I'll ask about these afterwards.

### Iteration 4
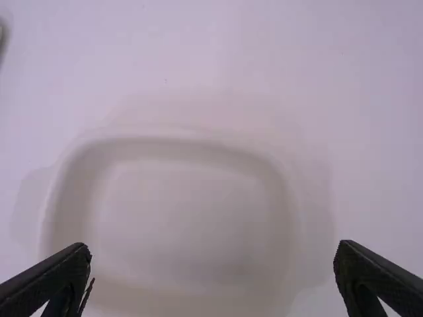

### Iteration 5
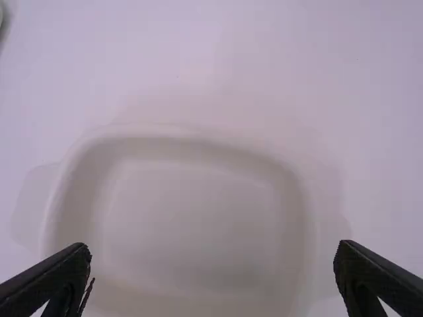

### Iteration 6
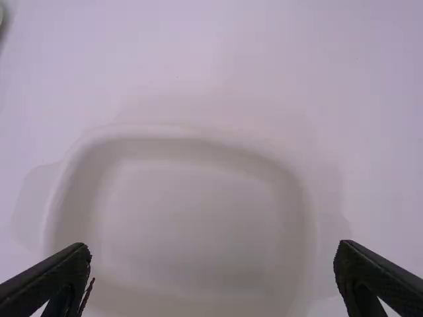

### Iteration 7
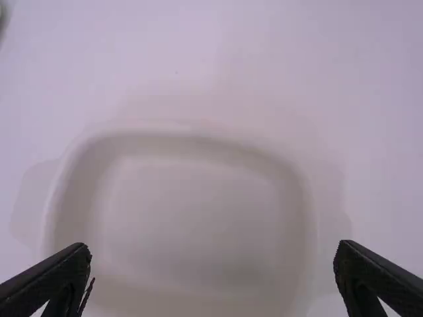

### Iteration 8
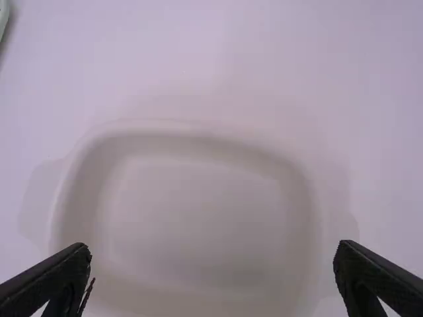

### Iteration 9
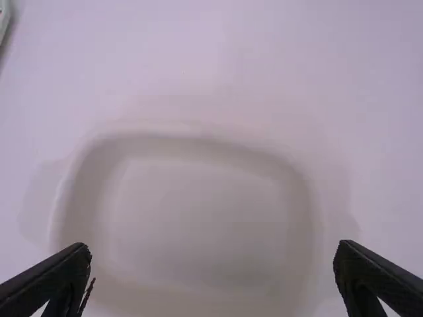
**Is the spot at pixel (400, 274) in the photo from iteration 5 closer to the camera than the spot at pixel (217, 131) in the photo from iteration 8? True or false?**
true

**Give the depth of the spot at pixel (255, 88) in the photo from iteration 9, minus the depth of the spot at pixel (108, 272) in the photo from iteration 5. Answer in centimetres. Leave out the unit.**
3.8

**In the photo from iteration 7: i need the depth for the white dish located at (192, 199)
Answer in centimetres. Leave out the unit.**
22.0

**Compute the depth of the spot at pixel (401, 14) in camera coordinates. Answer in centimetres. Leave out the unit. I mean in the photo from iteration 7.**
26.2

